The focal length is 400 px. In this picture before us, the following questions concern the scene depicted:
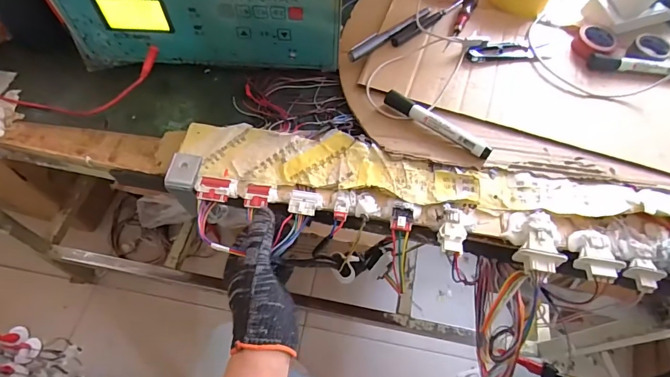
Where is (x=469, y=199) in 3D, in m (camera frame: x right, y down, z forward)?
(0.138, 0.011, 0.413)

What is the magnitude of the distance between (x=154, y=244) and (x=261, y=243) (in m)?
0.96

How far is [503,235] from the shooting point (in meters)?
0.41

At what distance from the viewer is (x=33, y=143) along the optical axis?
468mm

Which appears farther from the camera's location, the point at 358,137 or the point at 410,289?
the point at 410,289

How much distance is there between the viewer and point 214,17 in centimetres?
45.0

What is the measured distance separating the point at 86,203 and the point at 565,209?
3.762ft

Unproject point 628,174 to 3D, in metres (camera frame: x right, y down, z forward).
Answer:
(0.318, -0.015, 0.438)

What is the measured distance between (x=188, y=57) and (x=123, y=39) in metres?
0.07

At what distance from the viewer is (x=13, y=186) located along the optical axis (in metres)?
0.95

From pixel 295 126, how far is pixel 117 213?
100.5 cm

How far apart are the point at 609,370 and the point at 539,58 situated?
38.69 inches

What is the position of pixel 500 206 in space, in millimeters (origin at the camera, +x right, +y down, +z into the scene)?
(172, 19, 419)

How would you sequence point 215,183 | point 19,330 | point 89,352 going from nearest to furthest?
point 215,183, point 19,330, point 89,352

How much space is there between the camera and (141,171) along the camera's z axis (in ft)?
1.49

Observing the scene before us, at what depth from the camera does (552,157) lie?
44.5 cm

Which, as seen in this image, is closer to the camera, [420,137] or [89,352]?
[420,137]

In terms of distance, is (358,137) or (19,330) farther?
(19,330)

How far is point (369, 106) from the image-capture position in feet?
1.55

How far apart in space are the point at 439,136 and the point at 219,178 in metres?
0.25

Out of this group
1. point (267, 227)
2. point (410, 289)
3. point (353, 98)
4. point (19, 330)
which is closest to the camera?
point (267, 227)

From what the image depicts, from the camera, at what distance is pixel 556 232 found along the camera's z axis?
0.39 meters

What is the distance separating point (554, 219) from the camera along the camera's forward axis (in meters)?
0.40
